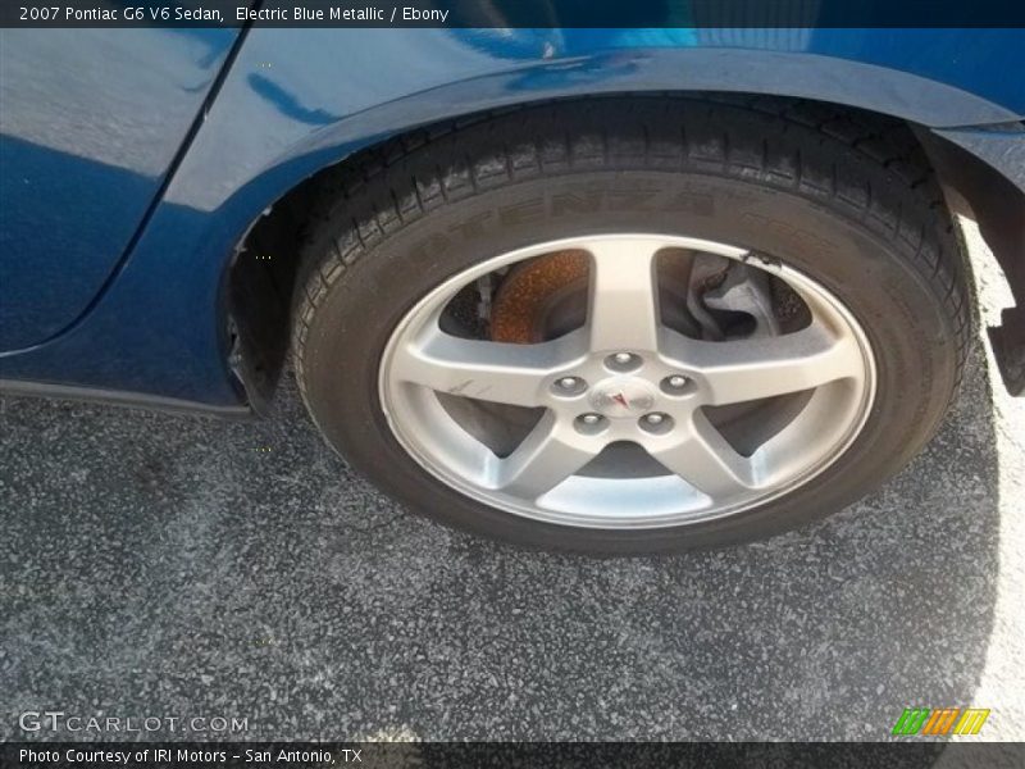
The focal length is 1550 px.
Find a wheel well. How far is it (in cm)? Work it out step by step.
Pixel: (288, 215)
Edge pixels: (227, 282), (903, 123)
Size in the image = sqrt((903 - 227)^2 + (282 - 123)^2) = 694 px
Physical size: about 70.1 cm
Depth = focal length * physical size / size in the image = 1550 * 70.1 / 694 = 156.6 cm
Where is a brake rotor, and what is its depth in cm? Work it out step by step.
Pixel: (540, 297)
Edge pixels: (492, 339), (587, 258)
Size in the image = sqrt((587 - 492)^2 + (339 - 258)^2) = 125 px
Physical size: about 12.9 cm
Depth = focal length * physical size / size in the image = 1550 * 12.9 / 125 = 160.0 cm
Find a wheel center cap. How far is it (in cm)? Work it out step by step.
Pixel: (623, 397)
Edge pixels: (590, 399), (654, 395)
Size in the image = sqrt((654 - 590)^2 + (399 - 395)^2) = 64 px
Physical size: about 6.5 cm
Depth = focal length * physical size / size in the image = 1550 * 6.5 / 64 = 157.4 cm
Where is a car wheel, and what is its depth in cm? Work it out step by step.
Pixel: (633, 319)
Edge pixels: (295, 335), (966, 304)
Size in the image = sqrt((966 - 295)^2 + (335 - 304)^2) = 672 px
Physical size: about 65.9 cm
Depth = focal length * physical size / size in the image = 1550 * 65.9 / 672 = 152.0 cm
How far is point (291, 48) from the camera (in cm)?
128.3
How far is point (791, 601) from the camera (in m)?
1.742
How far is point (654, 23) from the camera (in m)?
1.266
